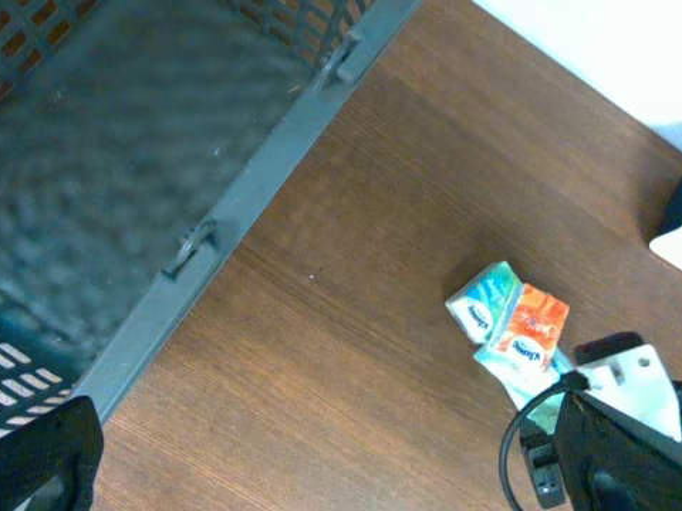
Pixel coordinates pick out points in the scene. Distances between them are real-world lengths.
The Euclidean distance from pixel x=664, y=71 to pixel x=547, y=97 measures 4.6 inches.
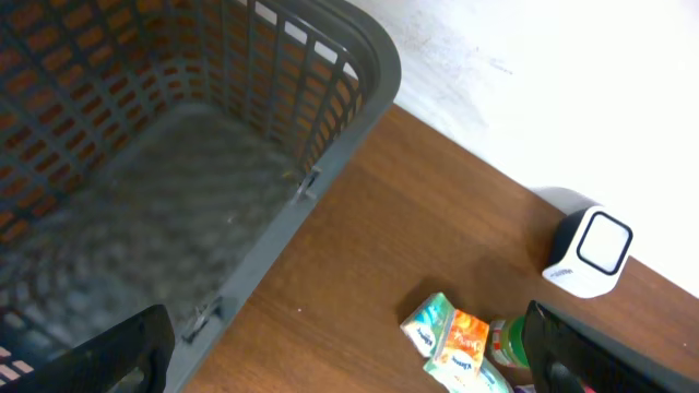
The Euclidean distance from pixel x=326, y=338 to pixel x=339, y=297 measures 2.2 inches.
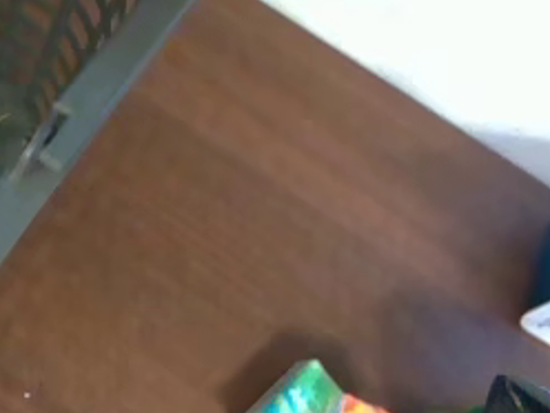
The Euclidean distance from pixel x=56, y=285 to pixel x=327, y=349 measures 8.1 inches.
